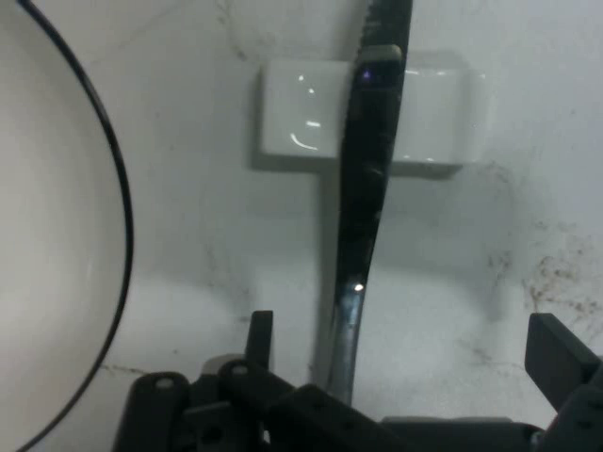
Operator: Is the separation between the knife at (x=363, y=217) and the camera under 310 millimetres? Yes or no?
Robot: yes
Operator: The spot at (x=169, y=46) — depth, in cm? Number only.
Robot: 20.0
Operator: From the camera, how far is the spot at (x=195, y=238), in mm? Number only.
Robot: 211
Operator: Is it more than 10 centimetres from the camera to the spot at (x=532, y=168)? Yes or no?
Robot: yes
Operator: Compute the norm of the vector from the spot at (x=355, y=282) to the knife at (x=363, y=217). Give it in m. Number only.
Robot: 0.026
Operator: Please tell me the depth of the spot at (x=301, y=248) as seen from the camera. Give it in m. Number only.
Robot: 0.213
